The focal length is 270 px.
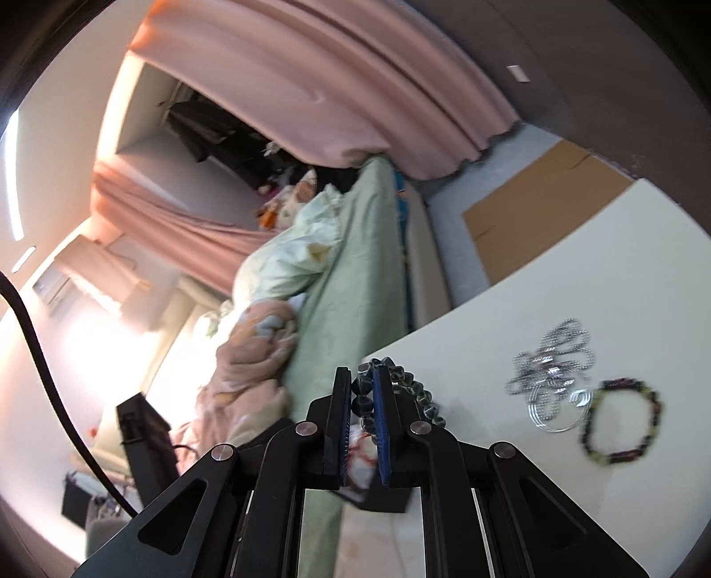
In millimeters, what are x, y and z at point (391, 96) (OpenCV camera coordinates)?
(168, -1082, 1110)

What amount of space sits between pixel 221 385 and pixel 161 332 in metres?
1.817

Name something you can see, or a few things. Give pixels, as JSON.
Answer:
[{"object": "dark bead bracelet", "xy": [411, 389]}, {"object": "silver chain", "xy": [551, 369]}, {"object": "green-purple bead bracelet", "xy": [622, 423]}]

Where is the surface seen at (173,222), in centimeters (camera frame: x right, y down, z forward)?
(-144.0, -64.8, 170.5)

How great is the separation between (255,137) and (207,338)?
1711mm

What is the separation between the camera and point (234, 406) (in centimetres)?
54.9

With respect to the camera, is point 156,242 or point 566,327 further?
point 156,242

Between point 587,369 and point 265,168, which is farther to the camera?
point 265,168

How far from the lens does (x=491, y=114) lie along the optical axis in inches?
42.01

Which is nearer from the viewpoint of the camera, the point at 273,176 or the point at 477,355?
the point at 477,355

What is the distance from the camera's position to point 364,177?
1162 millimetres

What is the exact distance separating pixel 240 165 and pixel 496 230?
186.1 centimetres

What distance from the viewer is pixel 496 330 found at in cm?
24.3

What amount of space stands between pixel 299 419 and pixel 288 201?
5.359 feet

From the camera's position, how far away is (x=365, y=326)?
47.7cm

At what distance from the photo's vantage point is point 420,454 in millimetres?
68

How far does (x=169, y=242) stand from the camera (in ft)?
6.071

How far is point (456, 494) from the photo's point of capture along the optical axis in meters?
0.048
